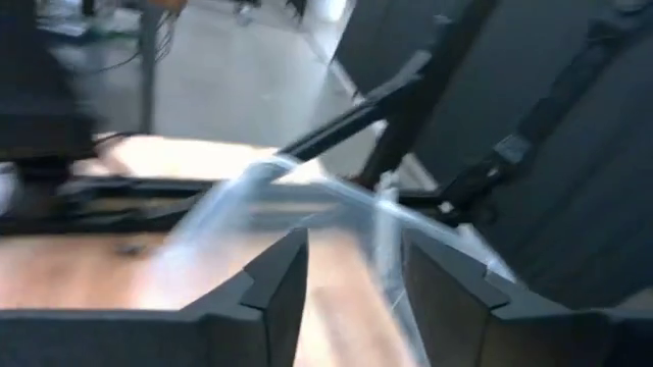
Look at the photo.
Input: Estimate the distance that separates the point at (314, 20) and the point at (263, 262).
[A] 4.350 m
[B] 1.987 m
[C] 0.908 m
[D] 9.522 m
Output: A
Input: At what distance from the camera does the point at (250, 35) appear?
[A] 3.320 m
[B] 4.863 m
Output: A
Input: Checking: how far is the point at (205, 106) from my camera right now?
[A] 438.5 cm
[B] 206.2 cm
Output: B
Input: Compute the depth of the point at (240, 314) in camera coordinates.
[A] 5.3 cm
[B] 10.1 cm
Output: A
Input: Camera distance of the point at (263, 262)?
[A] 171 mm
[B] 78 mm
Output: B
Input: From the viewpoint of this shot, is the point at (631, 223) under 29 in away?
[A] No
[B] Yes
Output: A
